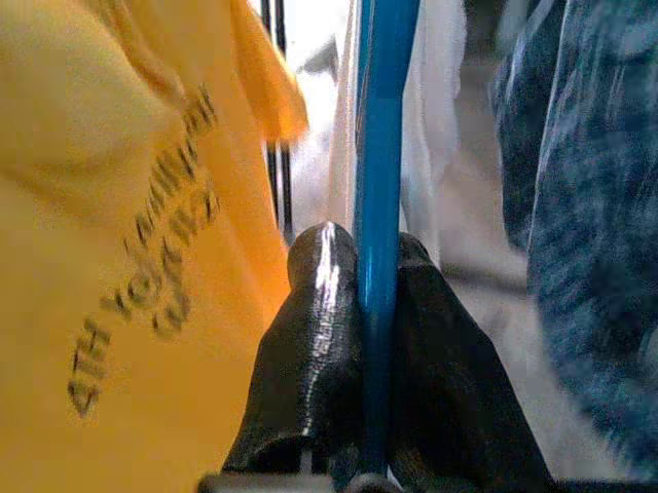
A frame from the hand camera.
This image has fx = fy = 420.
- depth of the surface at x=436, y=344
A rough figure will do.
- 0.06 m.
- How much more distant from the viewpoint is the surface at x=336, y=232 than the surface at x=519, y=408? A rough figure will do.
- 0.03 m.
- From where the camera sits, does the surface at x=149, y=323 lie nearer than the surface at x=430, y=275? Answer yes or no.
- No.
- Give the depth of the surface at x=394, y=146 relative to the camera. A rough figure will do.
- 0.07 m.
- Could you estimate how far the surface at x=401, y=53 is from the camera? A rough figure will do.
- 0.07 m.
